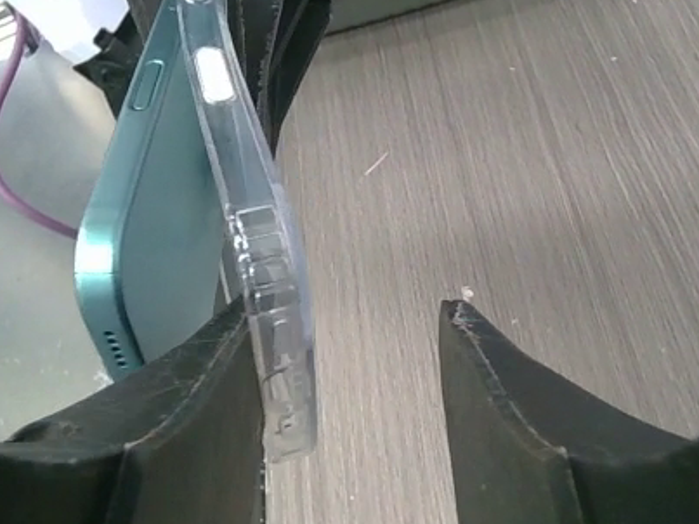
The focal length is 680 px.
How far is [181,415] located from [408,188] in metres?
0.421

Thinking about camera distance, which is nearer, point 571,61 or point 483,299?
point 483,299

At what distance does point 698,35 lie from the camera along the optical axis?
0.454m

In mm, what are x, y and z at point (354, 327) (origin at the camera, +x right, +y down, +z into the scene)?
(4, 43, 459)

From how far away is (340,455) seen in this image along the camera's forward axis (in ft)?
1.385

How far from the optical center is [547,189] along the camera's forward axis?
0.447m

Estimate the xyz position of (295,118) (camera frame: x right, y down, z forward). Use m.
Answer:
(-0.045, -0.121, 0.572)

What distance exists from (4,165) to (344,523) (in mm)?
534

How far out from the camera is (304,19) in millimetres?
224

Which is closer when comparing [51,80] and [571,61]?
[571,61]

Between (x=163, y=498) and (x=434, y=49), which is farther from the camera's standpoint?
(x=434, y=49)

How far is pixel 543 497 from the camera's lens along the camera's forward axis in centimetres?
6.8

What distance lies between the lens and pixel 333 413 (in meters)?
0.437

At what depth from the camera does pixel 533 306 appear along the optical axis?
415 mm

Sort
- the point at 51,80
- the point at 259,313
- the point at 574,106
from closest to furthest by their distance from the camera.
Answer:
the point at 259,313, the point at 574,106, the point at 51,80

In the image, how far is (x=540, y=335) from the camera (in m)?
0.405

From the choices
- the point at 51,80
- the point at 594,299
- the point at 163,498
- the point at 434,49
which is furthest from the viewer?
the point at 51,80

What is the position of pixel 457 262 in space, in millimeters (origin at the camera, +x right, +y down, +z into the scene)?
(71, 0, 450)

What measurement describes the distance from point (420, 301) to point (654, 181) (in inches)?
6.55

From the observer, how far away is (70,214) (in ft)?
2.071

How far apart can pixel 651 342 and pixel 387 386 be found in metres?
0.158

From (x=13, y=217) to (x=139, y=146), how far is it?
61.4 centimetres

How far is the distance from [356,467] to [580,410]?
348 millimetres
